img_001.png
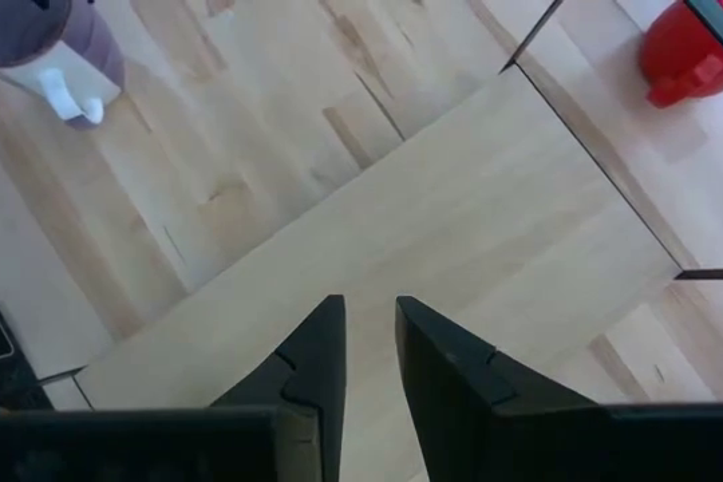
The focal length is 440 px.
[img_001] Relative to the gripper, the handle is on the left.
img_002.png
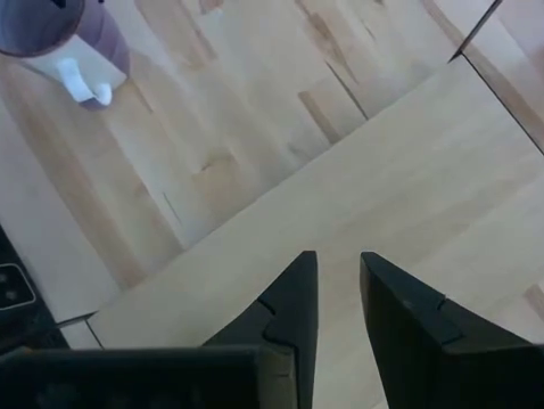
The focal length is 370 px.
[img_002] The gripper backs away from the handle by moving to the right.
